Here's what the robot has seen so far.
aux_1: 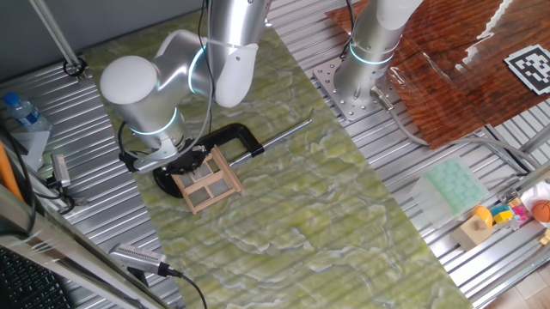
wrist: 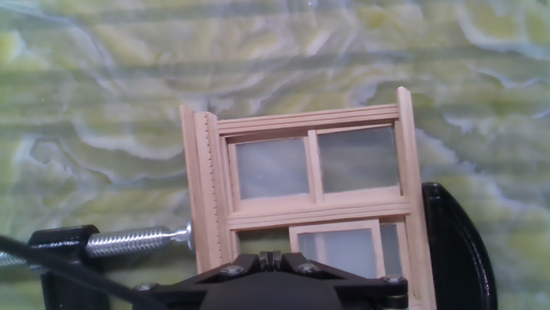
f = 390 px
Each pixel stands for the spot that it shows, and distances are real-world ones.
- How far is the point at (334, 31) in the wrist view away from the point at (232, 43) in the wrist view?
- 7.1 cm
